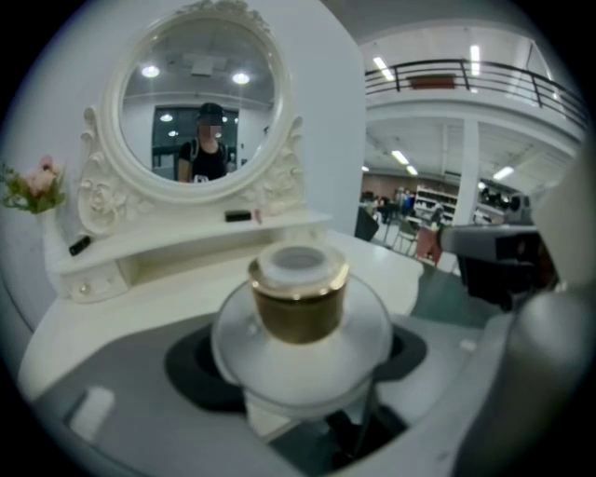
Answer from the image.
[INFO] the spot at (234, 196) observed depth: 13.9 inches
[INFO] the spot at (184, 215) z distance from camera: 11.4 inches
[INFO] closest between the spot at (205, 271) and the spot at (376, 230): The spot at (205, 271)
